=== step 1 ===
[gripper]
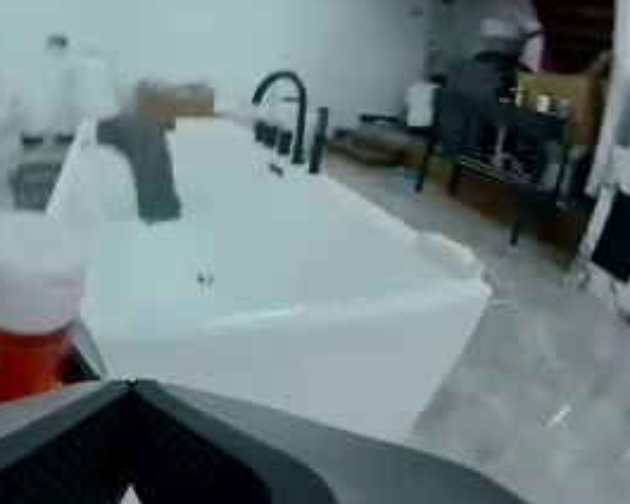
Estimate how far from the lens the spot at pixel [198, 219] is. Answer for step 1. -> approximately 5.1 ft
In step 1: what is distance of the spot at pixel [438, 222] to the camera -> approximately 8.3 ft
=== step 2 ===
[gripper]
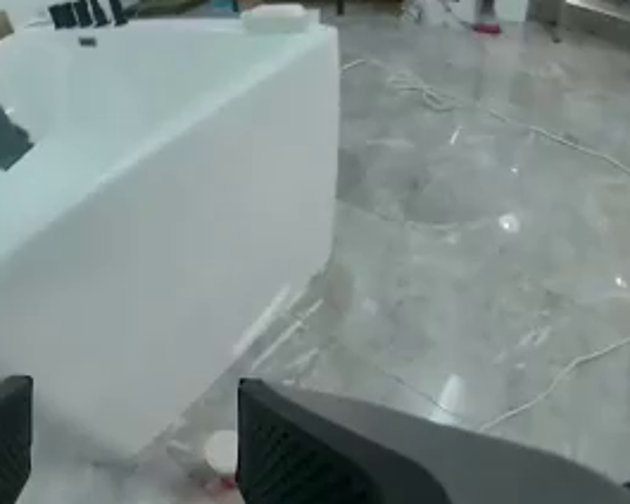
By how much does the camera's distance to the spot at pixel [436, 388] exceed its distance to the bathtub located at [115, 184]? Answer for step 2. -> approximately 1.5 ft
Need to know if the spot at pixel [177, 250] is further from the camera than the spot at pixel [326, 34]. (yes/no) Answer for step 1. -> no
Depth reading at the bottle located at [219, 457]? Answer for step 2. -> approximately 1.5 ft
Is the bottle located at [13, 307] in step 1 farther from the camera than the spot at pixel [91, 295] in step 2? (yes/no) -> no
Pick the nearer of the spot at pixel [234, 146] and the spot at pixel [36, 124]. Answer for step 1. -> the spot at pixel [234, 146]
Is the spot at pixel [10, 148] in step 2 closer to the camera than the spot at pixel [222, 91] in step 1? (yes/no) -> yes
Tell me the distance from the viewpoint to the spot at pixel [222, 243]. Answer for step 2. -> approximately 1.6 ft
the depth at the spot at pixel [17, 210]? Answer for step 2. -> approximately 2.8 ft
